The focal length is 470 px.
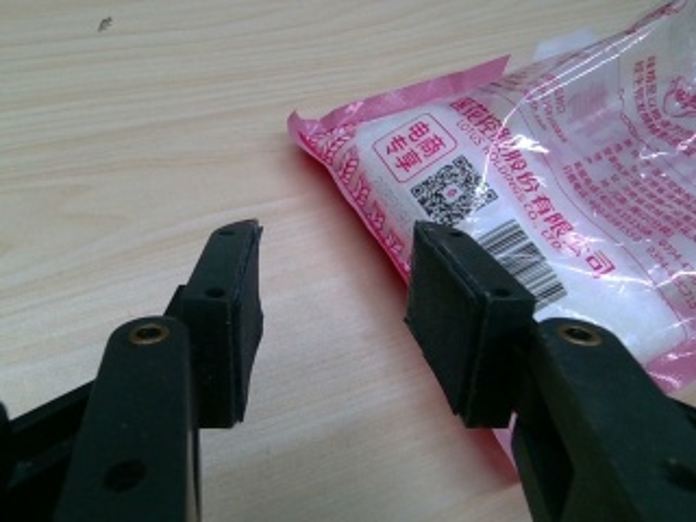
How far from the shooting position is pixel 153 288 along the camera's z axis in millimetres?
162

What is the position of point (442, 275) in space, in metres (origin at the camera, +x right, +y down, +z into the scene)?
(0.018, 0.003, 0.092)

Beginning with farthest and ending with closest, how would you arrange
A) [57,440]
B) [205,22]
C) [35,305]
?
[205,22] > [35,305] > [57,440]

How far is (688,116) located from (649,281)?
3.12 inches

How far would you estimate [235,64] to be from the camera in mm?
244

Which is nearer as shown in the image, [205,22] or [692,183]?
[692,183]

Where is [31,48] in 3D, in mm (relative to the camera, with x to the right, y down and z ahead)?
(-164, -110, 228)

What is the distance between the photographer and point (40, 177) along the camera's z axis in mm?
182

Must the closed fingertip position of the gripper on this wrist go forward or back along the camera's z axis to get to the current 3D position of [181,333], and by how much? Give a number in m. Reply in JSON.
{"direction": "back", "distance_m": 0.040}

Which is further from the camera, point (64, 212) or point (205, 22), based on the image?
point (205, 22)

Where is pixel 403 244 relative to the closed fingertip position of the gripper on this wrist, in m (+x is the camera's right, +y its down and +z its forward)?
(0.020, -0.008, 0.057)

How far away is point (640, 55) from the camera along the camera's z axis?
18.3 cm

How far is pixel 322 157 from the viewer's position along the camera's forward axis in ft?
0.655

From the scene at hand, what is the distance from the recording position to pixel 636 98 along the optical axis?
18.6 centimetres

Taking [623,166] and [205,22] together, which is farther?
[205,22]

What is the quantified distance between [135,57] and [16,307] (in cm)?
14.9

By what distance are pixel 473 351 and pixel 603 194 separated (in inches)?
4.58

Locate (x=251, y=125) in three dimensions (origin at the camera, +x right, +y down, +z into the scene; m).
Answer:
(-0.046, -0.064, 0.218)

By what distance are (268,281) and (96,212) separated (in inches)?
2.94

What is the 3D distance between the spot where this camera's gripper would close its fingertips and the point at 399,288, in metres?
0.069

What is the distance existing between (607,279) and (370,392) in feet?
0.268

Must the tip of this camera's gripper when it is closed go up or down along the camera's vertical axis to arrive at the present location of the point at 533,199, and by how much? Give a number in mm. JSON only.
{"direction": "up", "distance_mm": 23}

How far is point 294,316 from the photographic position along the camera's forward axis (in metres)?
0.164

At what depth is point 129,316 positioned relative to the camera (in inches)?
6.07

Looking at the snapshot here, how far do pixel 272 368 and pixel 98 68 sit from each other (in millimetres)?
183

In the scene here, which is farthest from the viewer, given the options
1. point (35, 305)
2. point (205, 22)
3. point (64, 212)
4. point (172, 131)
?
point (205, 22)

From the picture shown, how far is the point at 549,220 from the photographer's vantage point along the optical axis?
6.32 inches
